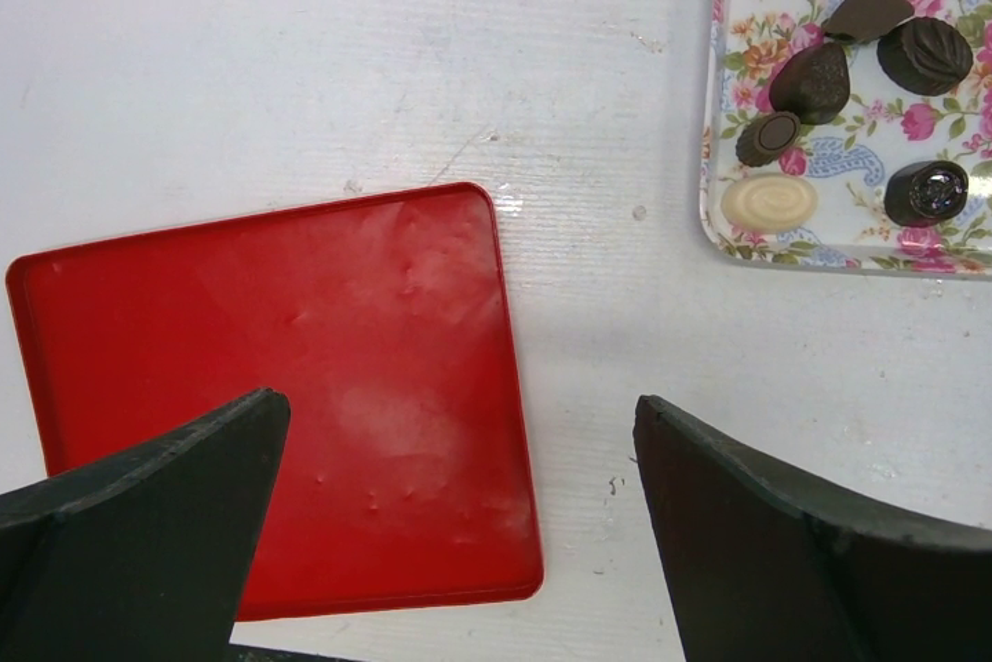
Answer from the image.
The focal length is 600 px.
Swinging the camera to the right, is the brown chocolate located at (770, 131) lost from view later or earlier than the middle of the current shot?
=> later
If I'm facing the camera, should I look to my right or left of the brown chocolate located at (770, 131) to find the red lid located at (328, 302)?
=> right
